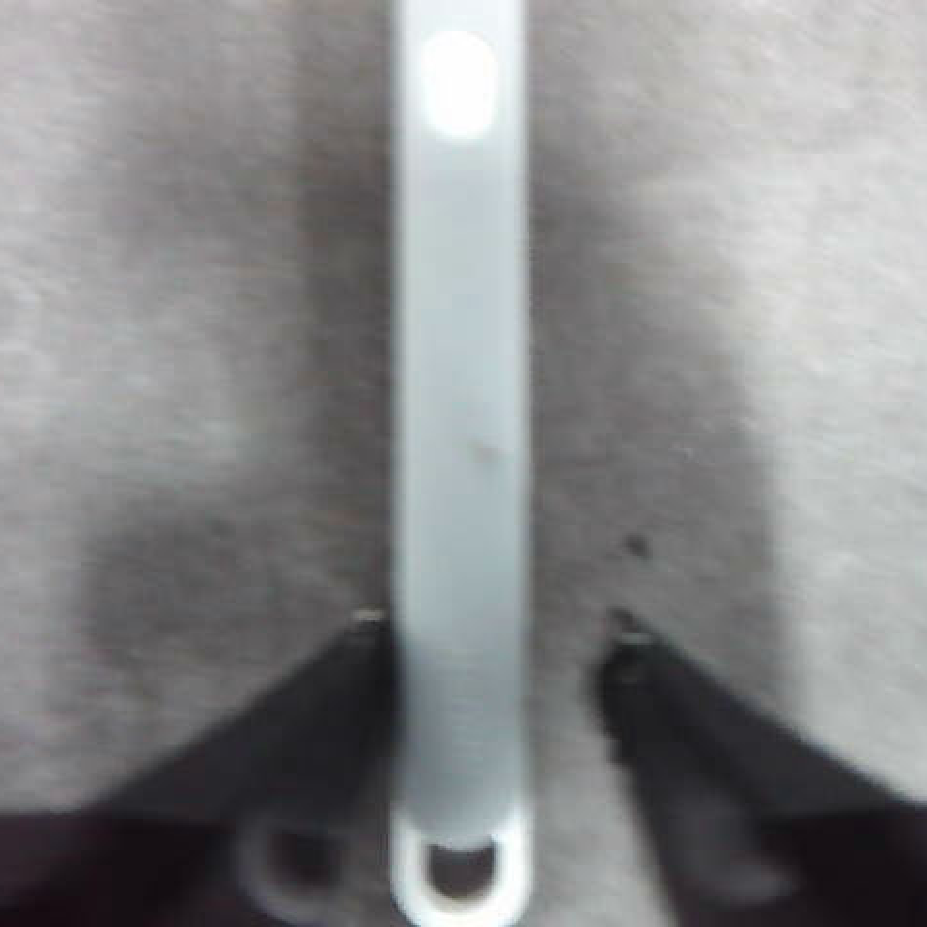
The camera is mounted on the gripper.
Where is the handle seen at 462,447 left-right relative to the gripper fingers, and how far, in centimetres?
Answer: Left by 0.5 cm
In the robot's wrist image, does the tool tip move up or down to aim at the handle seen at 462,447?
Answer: Up
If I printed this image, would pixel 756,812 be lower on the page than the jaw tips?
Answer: Yes
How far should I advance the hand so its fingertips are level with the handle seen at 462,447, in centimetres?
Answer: About 0.5 cm
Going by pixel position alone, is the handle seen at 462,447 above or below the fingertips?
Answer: Above
